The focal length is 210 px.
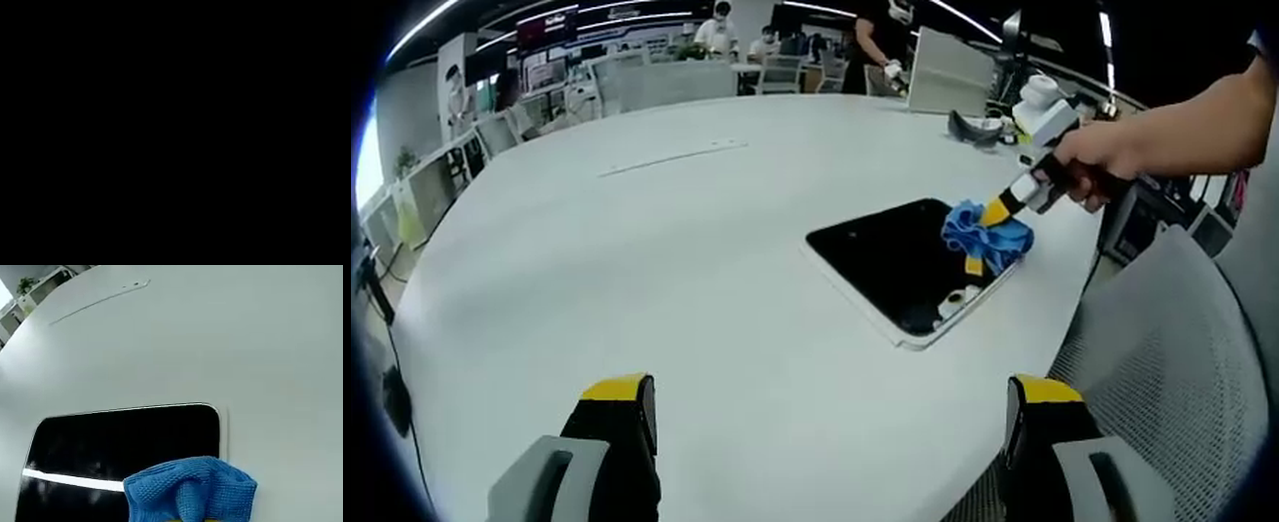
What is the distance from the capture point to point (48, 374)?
30.5 centimetres

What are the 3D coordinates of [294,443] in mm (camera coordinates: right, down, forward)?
(92, 35, 131)

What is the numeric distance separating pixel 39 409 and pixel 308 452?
0.328 meters

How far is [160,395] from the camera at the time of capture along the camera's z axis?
195 mm

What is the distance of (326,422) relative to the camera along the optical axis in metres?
0.131

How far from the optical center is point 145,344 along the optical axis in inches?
10.03

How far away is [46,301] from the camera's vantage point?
0.795m

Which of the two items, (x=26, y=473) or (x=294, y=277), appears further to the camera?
(x=294, y=277)

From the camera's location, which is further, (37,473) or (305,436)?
(37,473)

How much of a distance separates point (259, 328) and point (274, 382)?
0.083 metres

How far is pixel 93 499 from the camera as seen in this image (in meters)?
0.146

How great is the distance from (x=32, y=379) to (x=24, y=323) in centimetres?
62.4

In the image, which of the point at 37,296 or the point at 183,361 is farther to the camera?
the point at 37,296

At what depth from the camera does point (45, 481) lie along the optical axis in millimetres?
173

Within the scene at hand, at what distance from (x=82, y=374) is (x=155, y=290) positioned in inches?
8.60

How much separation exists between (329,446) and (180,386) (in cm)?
14.3

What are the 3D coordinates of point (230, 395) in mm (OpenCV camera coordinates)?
(51, 1, 172)

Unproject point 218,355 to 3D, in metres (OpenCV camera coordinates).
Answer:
(0.048, -0.040, 0.205)

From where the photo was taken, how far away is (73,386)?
0.255 m

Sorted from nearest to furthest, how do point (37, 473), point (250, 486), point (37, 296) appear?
point (250, 486), point (37, 473), point (37, 296)

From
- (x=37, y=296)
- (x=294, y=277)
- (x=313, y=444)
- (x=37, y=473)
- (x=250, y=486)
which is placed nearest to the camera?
(x=250, y=486)

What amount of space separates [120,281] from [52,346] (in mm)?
251

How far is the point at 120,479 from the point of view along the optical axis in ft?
0.491
